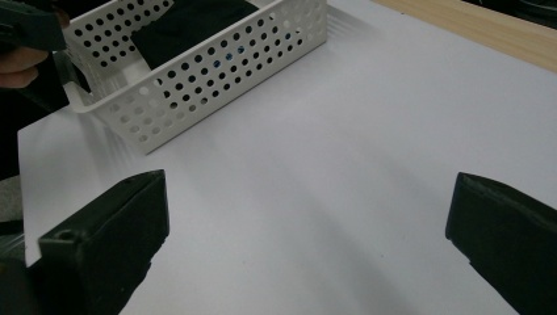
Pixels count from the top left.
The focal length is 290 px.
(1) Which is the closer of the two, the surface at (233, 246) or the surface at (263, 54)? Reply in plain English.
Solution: The surface at (233, 246) is in front.
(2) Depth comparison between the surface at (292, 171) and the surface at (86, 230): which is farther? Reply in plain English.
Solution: The surface at (292, 171) is more distant.
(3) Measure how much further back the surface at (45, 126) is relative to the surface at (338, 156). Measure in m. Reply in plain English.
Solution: Depth difference is 0.121 metres.
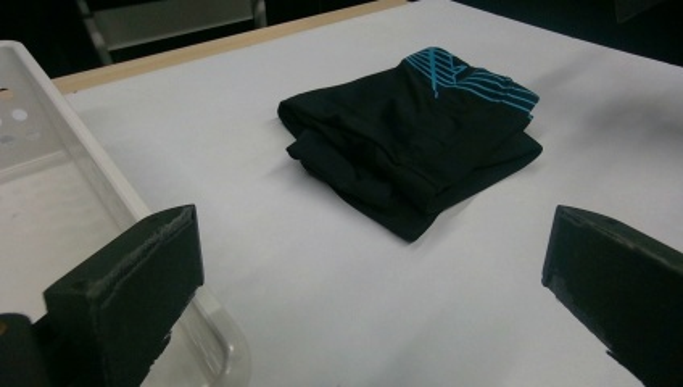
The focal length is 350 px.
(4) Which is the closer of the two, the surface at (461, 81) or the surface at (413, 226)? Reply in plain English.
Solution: The surface at (413, 226) is in front.
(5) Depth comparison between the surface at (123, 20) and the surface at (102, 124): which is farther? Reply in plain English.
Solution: The surface at (123, 20) is more distant.
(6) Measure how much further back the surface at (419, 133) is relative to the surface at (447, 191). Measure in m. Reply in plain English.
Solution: Depth difference is 0.052 metres.
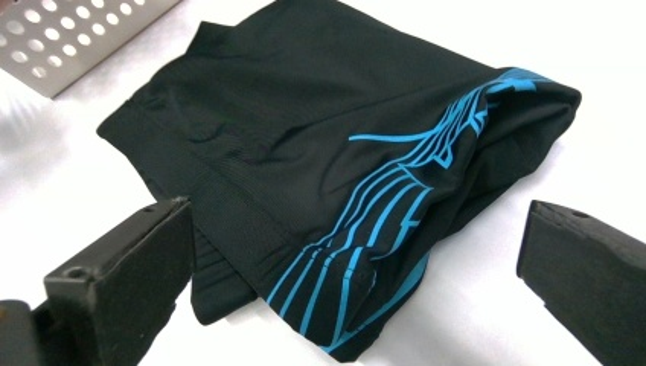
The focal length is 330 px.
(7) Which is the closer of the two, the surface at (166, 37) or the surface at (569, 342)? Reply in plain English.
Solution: The surface at (569, 342) is in front.
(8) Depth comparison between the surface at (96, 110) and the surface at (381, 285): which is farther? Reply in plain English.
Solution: The surface at (96, 110) is more distant.
